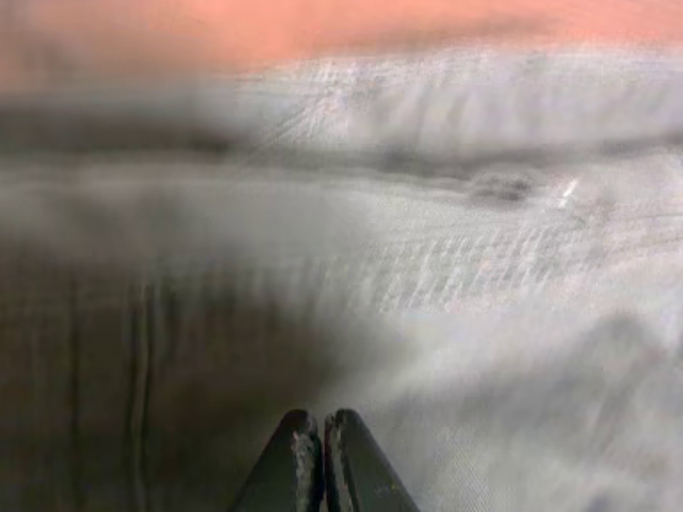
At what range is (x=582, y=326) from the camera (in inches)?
7.20

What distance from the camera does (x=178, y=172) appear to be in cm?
14.6

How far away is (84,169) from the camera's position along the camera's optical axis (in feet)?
0.452

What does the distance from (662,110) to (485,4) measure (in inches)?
3.34

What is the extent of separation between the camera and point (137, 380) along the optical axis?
0.411 feet

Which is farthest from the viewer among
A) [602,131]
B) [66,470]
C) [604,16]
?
[604,16]

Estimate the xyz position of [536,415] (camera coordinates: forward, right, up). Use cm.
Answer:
(16.6, 5.5, -4.5)

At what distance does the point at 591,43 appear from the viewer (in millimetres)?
252

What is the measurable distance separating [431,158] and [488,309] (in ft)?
0.173

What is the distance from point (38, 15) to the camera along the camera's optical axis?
5.76 inches

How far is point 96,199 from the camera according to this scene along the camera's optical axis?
134mm

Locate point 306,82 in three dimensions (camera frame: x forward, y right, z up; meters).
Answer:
(0.171, -0.011, 0.052)

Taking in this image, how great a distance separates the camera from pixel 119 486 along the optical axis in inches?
4.70

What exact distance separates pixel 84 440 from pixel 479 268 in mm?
115

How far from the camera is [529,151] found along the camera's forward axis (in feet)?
0.682

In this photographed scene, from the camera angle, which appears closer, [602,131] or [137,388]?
[137,388]

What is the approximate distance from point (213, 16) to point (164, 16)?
0.050 feet

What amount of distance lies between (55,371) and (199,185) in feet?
0.182

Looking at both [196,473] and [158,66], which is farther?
[158,66]

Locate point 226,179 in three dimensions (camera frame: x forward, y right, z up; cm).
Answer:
(15.1, -3.0, 2.0)

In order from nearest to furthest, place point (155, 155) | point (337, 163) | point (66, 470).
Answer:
point (66, 470) < point (155, 155) < point (337, 163)

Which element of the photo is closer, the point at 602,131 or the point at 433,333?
the point at 433,333

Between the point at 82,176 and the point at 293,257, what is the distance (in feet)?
0.182
